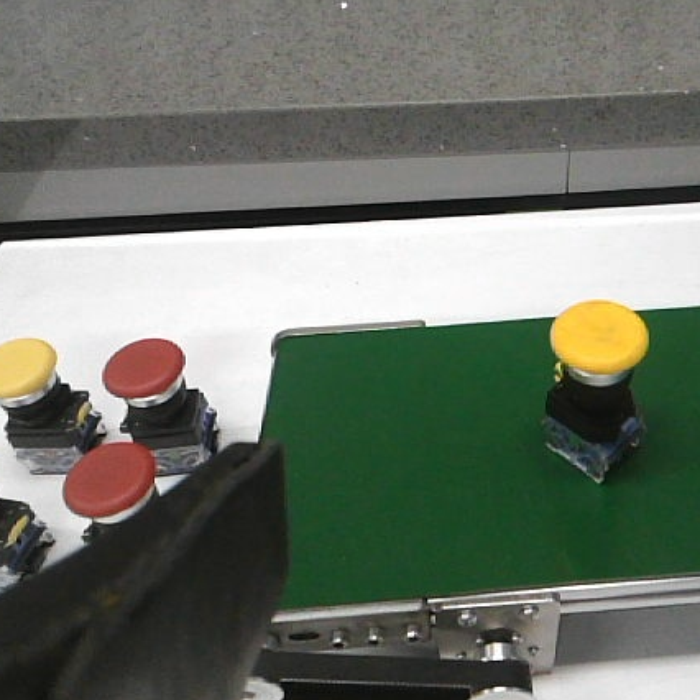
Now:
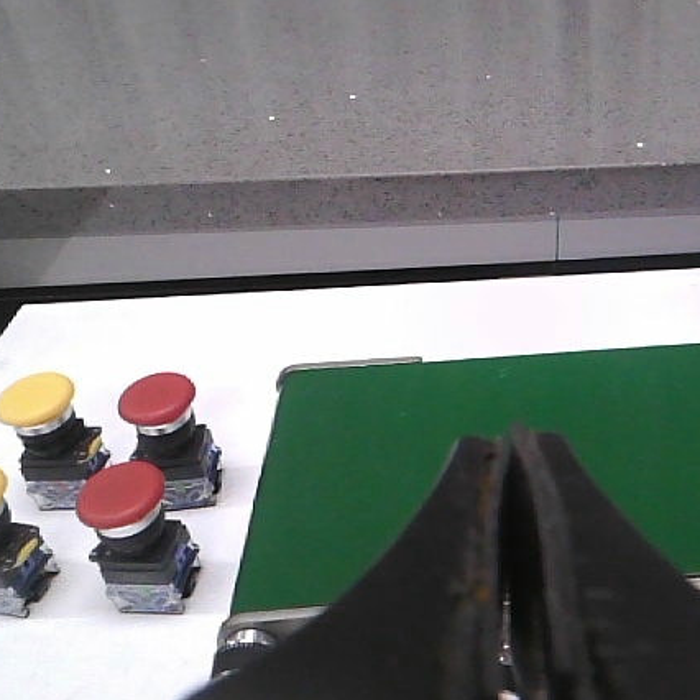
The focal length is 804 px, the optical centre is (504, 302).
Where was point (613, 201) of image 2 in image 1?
[630, 131]
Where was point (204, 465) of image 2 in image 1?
[199, 432]
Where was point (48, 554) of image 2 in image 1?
[41, 527]
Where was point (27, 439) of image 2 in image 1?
[10, 410]
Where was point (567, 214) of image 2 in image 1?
[580, 146]
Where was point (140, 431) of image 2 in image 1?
[129, 402]
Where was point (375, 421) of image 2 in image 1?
[376, 396]
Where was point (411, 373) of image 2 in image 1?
[413, 340]
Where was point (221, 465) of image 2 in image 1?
[217, 427]
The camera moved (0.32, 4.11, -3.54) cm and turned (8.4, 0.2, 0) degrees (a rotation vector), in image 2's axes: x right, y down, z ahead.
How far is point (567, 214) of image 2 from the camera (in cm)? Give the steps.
In image 1: (580, 146)
Lens distortion: small
Corrected for the turn = (580, 146) rotated by (-8.4, -0.2, 0) degrees = (576, 266)
Parallax in y = 266 - 214 = 52 px
Pixels from centre = 266 - 302 = -36 px
Depth = (focal length * move down - pixels from centre * move ahead) / parallax = (804 * 4.11 - (-36) * (-3.54)) / 52 = (3304.44 - 127.44) / 52 = 3177 / 52 = 61.1 cm
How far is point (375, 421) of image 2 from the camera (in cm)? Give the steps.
In image 1: (376, 396)
Lens distortion: small
Corrected for the turn = (376, 396) rotated by (-8.4, -0.2, 0) degrees = (369, 519)
Parallax in y = 519 - 421 = 98 px
Pixels from centre = 519 - 302 = 217 px
Depth = (focal length * move down - pixels from centre * move ahead) / parallax = (804 * 4.11 - 217 * (-3.54)) / 98 = (3304.44 - (-768.18)) / 98 = 4072.62 / 98 = 41.6 cm
